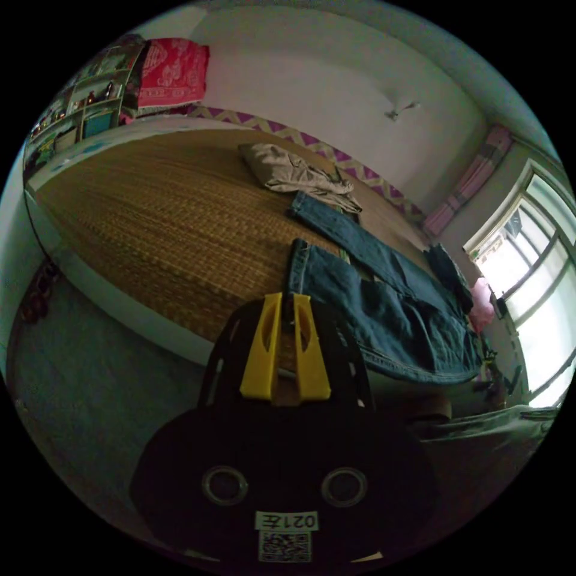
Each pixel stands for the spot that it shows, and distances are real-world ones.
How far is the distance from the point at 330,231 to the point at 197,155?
21.33 inches

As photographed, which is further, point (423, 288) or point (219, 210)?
point (423, 288)

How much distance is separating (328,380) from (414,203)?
254.8 centimetres

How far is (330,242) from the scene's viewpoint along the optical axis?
39.3 centimetres

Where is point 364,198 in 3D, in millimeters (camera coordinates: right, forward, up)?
(486, 979, 633)

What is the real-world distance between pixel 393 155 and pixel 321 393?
235.3cm

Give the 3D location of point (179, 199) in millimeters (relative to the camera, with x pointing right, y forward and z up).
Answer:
(-229, 266, 189)

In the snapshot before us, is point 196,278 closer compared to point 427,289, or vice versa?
point 196,278

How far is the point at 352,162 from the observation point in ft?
4.973

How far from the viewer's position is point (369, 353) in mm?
257

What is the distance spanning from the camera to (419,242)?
3.640ft

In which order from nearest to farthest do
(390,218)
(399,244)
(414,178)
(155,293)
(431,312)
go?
(155,293) < (431,312) < (399,244) < (390,218) < (414,178)

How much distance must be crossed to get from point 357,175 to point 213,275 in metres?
2.124

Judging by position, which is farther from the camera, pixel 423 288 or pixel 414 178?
pixel 414 178

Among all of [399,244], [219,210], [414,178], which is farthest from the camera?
[414,178]

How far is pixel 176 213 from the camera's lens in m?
0.244

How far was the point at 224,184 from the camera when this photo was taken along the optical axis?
36.0cm

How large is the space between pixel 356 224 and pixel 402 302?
1.009 feet

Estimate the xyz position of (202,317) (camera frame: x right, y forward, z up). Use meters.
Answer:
(-0.122, 0.210, -0.032)

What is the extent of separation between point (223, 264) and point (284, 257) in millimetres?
105

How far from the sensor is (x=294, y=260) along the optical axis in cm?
27.5

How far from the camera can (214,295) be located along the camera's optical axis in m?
0.205

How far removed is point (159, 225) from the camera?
0.215m
